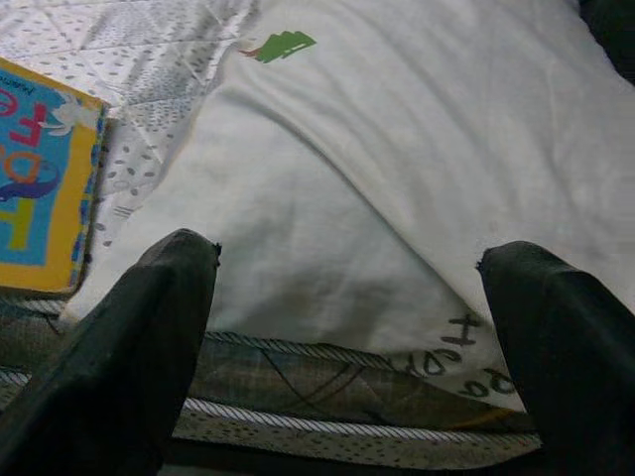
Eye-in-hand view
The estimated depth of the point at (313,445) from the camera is 35.6 cm.
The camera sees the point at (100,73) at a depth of 42.0 cm.
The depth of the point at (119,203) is 32.9 cm.
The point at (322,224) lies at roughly 21.3 cm from the camera.
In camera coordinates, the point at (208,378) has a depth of 28.1 cm.
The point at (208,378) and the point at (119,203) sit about 15.9 cm from each other.
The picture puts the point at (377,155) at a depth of 21.0 cm.
